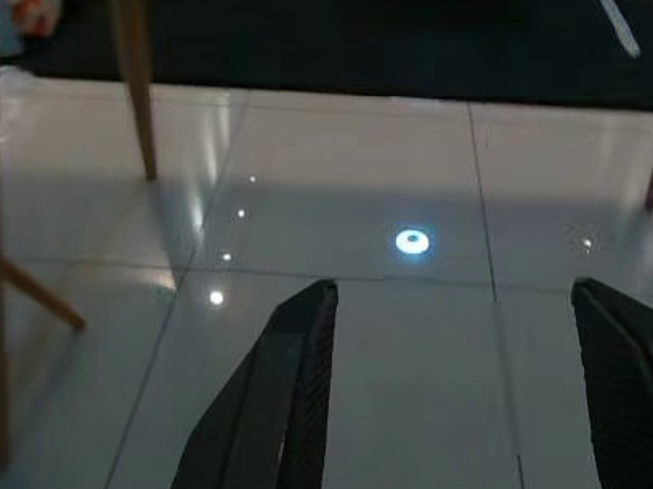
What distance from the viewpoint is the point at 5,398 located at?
834 millimetres

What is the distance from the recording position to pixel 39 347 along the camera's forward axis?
3.308 ft

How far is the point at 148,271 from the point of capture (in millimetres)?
1117

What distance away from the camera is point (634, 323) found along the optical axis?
8.8 cm

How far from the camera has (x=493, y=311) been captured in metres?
1.037

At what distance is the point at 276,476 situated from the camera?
0.234 ft

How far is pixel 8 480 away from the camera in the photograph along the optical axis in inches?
33.97

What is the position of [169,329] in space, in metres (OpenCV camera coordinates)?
(-0.238, 0.128, 1.028)

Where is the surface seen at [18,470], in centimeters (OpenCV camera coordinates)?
(-38.4, 28.2, 87.0)

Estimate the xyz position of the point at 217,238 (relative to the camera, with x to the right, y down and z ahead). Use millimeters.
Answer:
(-191, -13, 1174)

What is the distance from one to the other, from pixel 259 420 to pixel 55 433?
3.023 feet

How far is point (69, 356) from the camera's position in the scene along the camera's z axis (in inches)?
39.13

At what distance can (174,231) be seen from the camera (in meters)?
1.186
